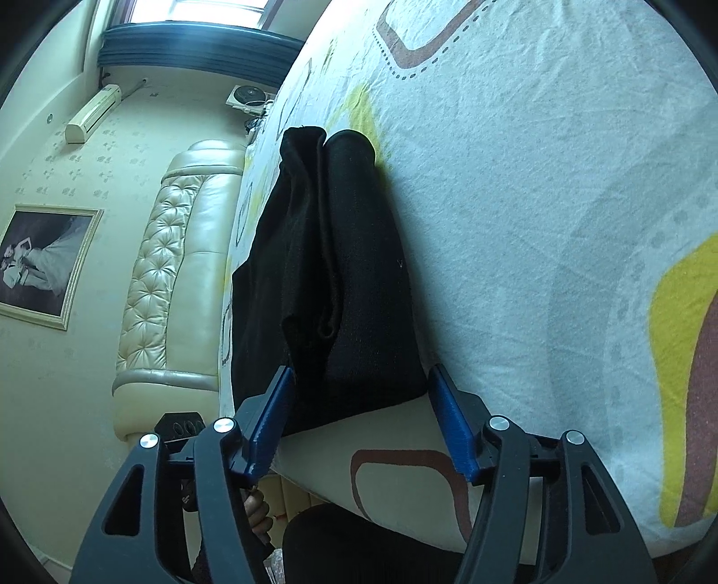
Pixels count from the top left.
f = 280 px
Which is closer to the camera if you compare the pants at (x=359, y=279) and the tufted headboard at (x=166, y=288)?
the pants
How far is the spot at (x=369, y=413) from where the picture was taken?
150 mm
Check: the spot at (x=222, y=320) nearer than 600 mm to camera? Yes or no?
no
